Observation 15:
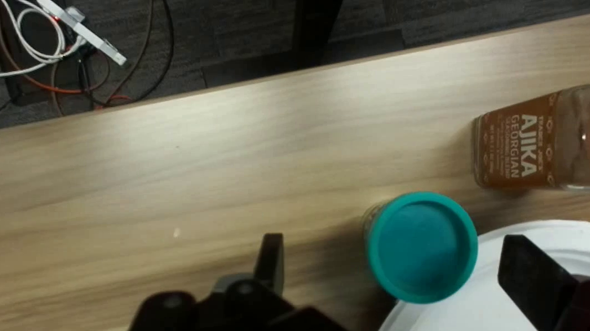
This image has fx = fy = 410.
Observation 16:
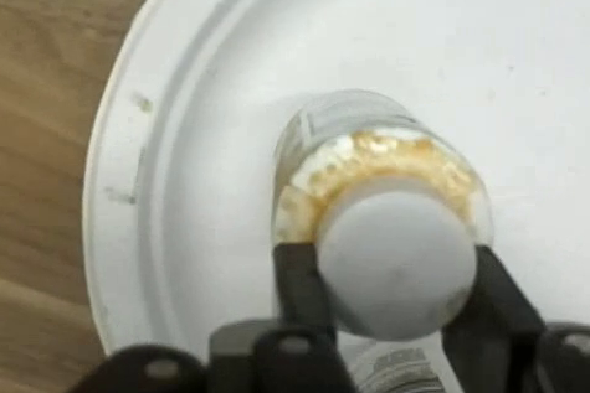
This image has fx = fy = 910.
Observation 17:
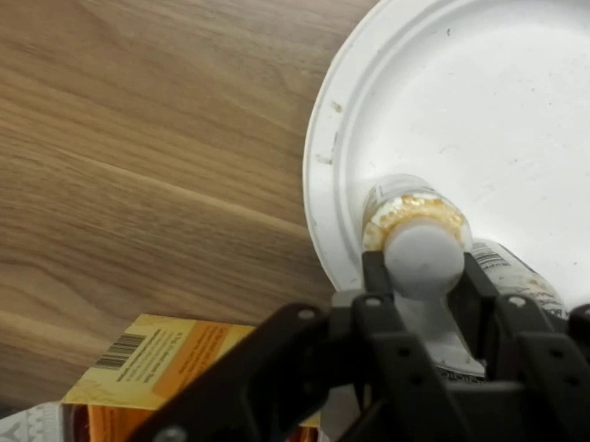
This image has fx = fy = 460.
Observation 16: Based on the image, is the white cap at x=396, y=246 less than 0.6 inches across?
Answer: No
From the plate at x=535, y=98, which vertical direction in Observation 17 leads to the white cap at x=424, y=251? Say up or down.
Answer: Down
